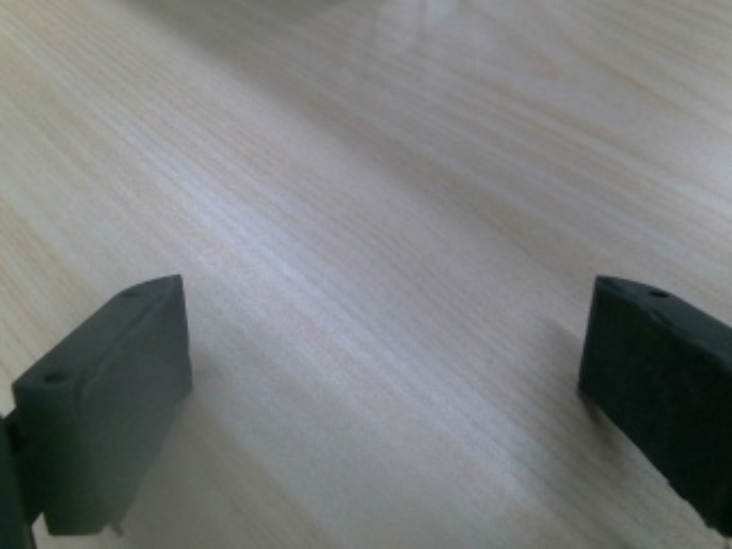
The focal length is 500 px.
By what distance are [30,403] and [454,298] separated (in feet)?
0.270

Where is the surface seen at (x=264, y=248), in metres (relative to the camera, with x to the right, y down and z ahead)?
(-0.024, -0.006, 0.116)

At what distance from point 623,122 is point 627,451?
0.296 feet

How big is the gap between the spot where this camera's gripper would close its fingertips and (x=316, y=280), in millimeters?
16

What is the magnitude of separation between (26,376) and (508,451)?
0.082 meters

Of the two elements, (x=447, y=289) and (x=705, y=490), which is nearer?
(x=705, y=490)

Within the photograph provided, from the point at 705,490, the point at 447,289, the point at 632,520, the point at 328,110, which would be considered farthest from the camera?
the point at 328,110

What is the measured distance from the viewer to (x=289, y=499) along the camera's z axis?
9.1 centimetres

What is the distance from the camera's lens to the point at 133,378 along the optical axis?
6.8cm

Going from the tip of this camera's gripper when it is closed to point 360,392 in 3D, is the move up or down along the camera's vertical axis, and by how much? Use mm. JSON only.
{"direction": "down", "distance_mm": 18}

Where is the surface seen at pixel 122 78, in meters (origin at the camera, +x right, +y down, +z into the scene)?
(-0.072, -0.057, 0.142)

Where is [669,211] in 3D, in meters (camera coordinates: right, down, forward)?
(0.075, -0.016, 0.127)

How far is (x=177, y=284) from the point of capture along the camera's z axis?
8.3 cm

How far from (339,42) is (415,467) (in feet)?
0.407

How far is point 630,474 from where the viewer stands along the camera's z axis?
96 mm

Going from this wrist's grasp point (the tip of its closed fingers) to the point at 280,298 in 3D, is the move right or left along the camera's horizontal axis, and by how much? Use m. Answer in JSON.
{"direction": "left", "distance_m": 0.023}

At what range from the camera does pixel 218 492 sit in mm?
91

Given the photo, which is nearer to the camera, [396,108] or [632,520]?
[632,520]

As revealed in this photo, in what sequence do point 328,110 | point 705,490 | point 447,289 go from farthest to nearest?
point 328,110, point 447,289, point 705,490

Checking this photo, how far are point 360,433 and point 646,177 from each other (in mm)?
99

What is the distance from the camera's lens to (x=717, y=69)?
153mm

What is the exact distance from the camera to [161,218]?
4.69 inches

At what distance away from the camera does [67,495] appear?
0.059 meters

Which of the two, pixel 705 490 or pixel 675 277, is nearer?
pixel 705 490

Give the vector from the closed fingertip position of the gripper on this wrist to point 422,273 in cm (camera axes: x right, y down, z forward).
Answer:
(0.9, -0.7, 0.3)

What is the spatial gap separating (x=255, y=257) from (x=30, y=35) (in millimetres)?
112

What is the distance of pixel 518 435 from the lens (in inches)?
3.88
